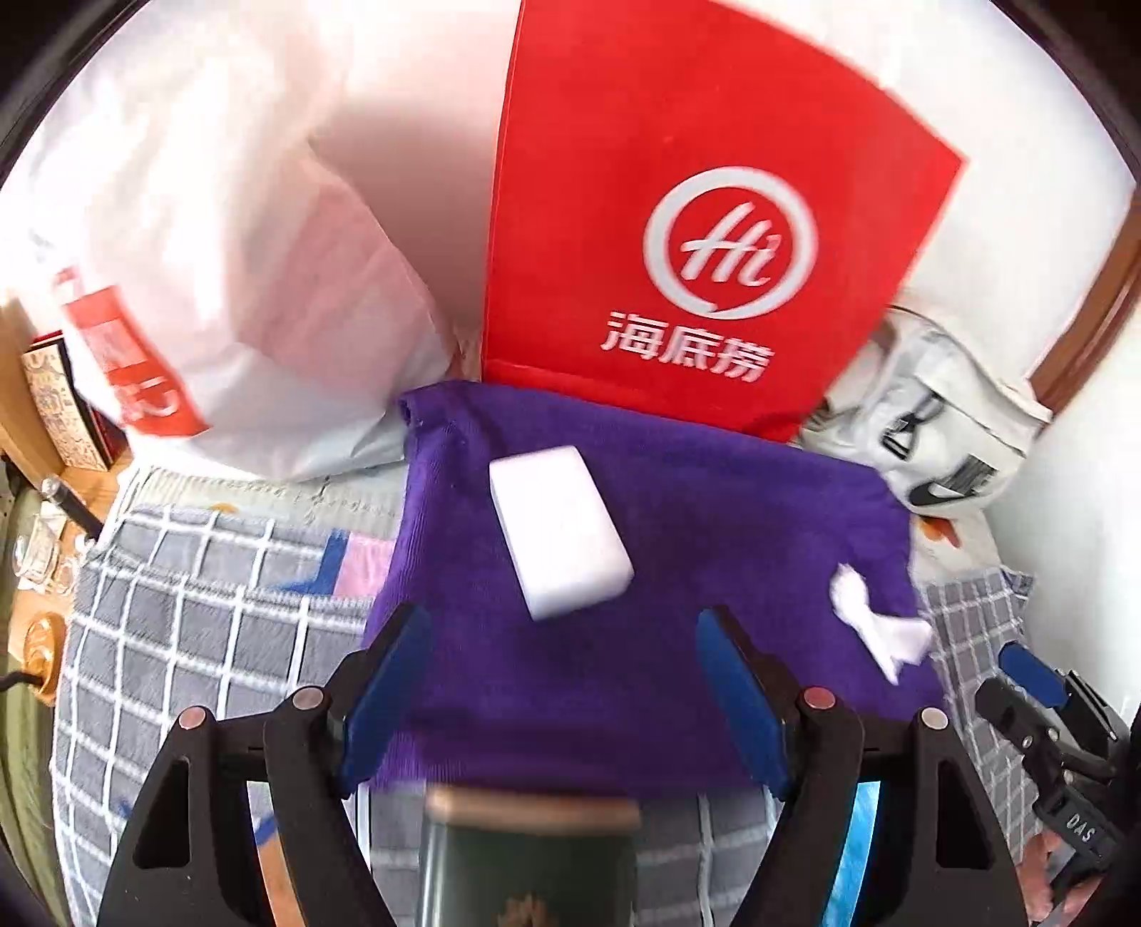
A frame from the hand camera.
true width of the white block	5.2 cm.
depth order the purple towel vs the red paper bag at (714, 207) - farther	The purple towel.
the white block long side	8.4 cm.
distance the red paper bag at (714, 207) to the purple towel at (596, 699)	23.7 cm.
